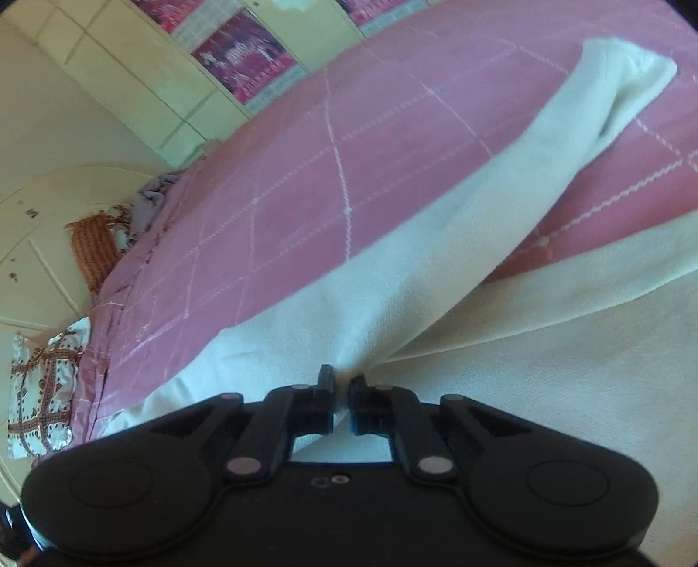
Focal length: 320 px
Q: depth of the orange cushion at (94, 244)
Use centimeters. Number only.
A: 95.5
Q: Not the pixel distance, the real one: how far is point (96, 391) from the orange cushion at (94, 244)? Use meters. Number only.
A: 0.667
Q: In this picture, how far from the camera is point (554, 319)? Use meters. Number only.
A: 0.124
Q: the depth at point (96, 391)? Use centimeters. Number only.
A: 58.0
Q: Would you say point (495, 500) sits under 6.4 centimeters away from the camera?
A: Yes
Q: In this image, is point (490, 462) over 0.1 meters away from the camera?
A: No
